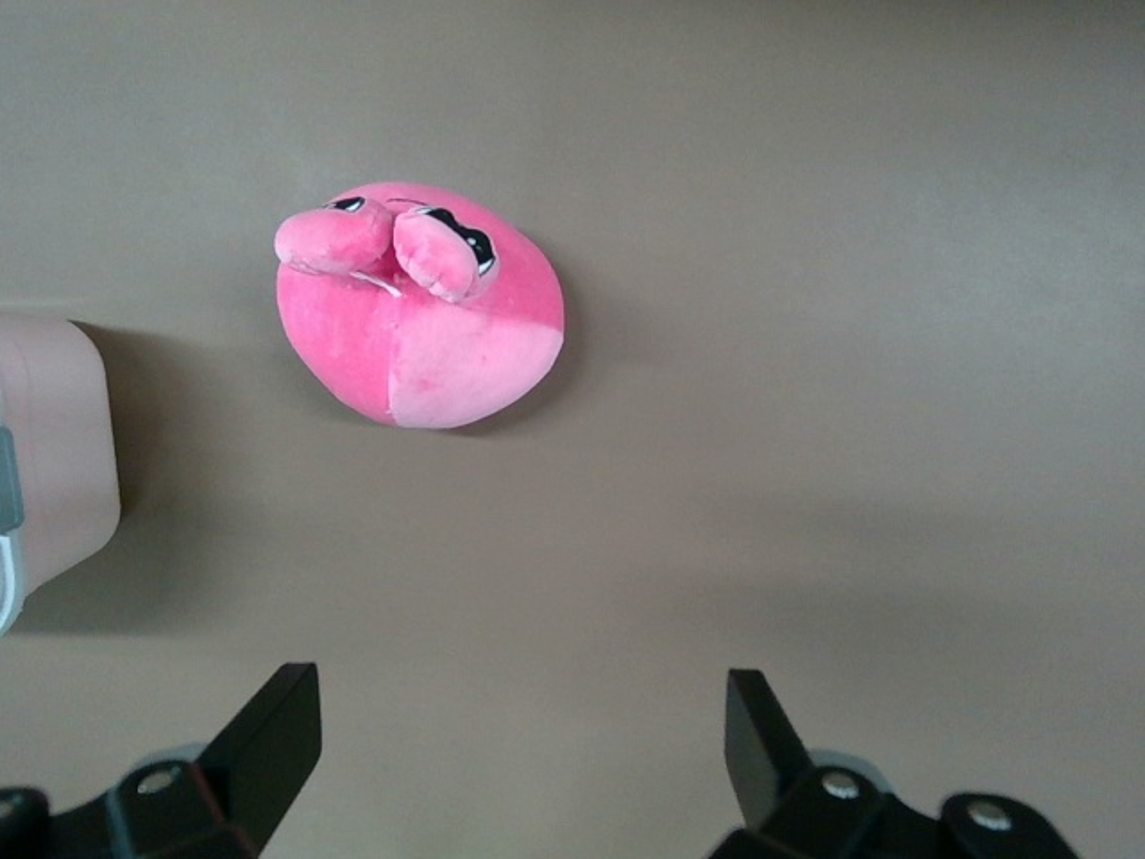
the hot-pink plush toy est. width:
18 centimetres
